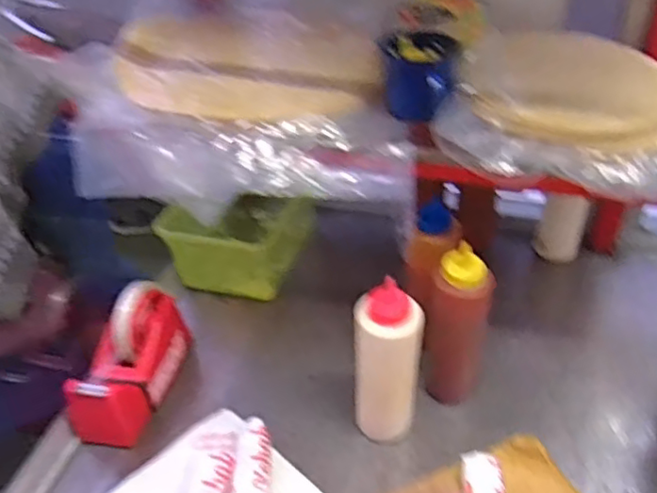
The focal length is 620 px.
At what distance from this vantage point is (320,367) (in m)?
0.754

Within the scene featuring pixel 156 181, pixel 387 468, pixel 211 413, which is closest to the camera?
pixel 156 181

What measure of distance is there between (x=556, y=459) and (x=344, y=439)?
0.226 m

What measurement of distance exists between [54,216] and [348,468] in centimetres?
65.7

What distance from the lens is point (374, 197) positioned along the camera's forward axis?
57.5 centimetres

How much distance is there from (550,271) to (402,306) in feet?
1.292

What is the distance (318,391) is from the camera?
2.348 feet

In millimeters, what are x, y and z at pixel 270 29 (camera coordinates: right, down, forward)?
(-63, -257, 758)

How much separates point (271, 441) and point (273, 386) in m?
0.091

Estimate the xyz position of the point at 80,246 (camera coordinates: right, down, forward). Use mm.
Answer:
(-387, 2, 1069)

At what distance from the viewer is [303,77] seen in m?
0.646

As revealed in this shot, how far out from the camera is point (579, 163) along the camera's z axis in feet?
1.716

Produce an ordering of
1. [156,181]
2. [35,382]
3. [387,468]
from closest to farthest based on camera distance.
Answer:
[156,181] < [387,468] < [35,382]

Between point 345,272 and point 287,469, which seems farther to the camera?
point 345,272

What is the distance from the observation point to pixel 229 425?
68.7 centimetres

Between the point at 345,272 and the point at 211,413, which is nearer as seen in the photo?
the point at 211,413

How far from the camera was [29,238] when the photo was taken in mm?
1027

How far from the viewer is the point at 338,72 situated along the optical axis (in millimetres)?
653

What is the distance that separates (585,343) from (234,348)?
468 mm

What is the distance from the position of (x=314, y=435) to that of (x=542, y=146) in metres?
0.380

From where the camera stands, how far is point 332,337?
2.615 feet

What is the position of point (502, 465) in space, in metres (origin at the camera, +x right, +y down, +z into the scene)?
(0.183, 0.228, 0.618)
